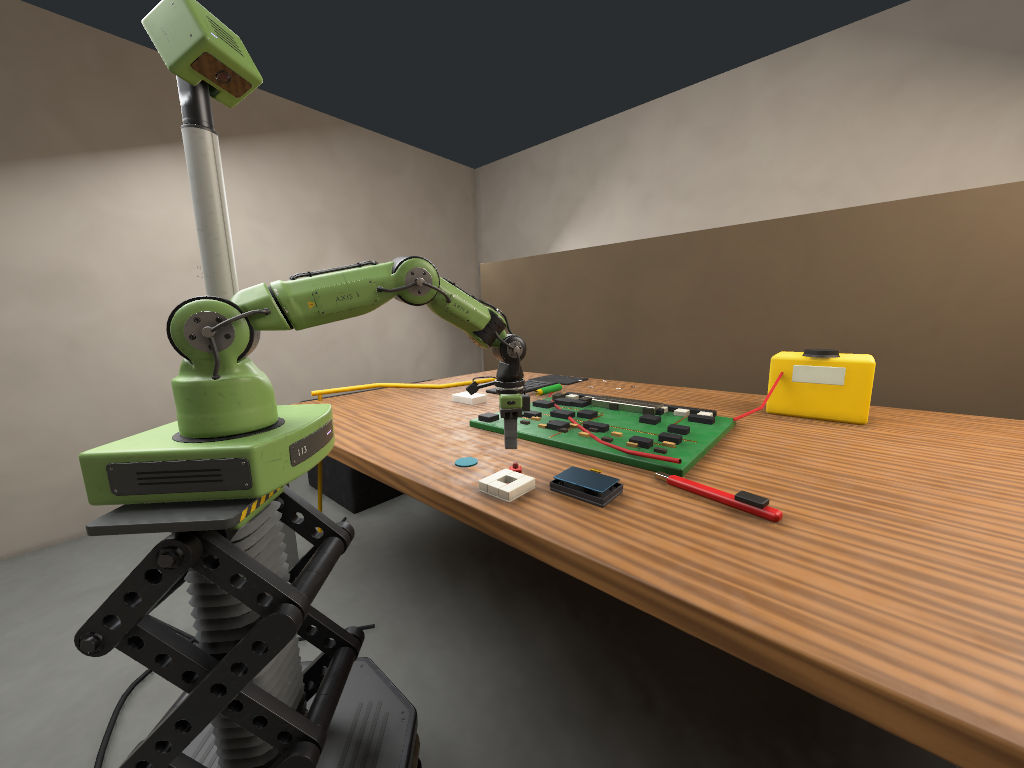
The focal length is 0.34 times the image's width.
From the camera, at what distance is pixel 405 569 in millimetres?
1744

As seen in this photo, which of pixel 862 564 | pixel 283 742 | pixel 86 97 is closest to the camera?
pixel 862 564

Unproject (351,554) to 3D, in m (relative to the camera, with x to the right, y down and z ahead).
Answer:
(-0.779, 0.827, 1.865)

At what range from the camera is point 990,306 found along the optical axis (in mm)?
1437

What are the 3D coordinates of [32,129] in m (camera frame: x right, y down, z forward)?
(-2.277, -1.209, 1.825)

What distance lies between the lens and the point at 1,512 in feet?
6.118

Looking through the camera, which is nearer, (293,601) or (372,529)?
(293,601)

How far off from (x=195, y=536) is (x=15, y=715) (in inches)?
54.25

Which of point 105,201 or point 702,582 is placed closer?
point 702,582

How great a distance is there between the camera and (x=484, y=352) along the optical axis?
3.234 metres

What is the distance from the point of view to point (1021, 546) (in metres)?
0.611

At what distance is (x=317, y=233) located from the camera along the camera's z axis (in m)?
2.824

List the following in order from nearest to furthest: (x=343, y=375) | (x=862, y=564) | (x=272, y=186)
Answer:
(x=862, y=564) → (x=272, y=186) → (x=343, y=375)

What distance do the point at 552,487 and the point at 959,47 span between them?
287.0 cm

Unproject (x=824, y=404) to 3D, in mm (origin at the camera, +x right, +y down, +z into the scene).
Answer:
(1065, 70, 1310)

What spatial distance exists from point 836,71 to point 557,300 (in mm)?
1916

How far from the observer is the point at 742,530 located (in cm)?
67.3

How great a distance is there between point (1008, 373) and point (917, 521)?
1.376m

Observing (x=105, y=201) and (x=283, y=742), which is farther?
(x=105, y=201)

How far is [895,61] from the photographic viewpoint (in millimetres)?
1940

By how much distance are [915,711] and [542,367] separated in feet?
8.284

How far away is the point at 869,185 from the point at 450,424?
2551 millimetres

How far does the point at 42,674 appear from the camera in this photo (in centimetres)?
125.6
